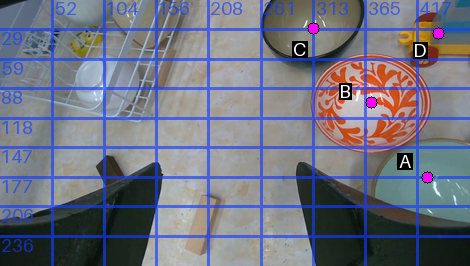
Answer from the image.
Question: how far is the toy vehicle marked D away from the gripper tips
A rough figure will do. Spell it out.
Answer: Eleven inches

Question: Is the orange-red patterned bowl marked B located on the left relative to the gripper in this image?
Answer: Nope

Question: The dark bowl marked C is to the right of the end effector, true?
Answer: Yep

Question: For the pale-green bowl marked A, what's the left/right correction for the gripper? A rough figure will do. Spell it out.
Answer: Right by eight inches

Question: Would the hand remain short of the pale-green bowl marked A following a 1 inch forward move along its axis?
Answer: Yep

